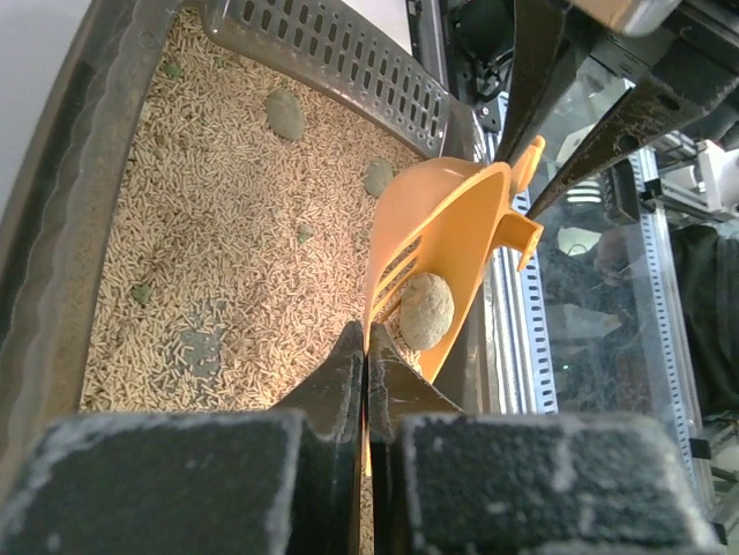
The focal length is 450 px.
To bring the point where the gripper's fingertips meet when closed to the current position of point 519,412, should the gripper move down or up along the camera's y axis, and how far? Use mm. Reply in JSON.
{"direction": "down", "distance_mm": 112}

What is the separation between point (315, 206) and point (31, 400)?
20.2 cm

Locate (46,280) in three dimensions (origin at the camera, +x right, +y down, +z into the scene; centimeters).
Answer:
(-10.6, 0.1, 14.5)

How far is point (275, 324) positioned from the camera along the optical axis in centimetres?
27.6

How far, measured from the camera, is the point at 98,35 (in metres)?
0.175

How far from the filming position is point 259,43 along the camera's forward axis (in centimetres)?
23.8

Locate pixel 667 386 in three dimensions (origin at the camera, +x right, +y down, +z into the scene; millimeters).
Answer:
(455, 167, 686)

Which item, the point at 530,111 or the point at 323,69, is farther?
the point at 323,69

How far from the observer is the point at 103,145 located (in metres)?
0.166

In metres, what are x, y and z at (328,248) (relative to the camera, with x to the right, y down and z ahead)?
(-0.030, -0.021, 0.307)

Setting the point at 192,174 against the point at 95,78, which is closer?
the point at 95,78

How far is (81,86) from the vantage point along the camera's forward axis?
17.0 centimetres

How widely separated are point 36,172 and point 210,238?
10.1 centimetres

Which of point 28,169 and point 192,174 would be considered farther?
point 192,174

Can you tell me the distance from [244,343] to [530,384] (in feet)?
1.017

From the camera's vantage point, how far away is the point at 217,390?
0.255 meters

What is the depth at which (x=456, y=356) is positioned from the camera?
31.0 cm

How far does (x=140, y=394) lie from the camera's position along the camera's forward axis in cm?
23.0

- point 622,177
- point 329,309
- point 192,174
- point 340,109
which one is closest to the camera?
point 192,174

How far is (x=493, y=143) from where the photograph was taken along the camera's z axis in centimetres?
46.7

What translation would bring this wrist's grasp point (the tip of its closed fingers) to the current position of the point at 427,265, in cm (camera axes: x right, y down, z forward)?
(2.7, -2.4, 5.1)

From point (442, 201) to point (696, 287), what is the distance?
3.424 feet

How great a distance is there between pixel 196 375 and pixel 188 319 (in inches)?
1.23

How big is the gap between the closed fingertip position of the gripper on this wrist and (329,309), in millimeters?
149

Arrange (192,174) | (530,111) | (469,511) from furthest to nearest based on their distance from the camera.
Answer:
(192,174)
(530,111)
(469,511)

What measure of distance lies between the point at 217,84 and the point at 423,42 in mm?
252

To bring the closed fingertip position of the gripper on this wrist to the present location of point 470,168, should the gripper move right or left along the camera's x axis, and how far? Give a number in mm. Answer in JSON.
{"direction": "right", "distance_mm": 39}
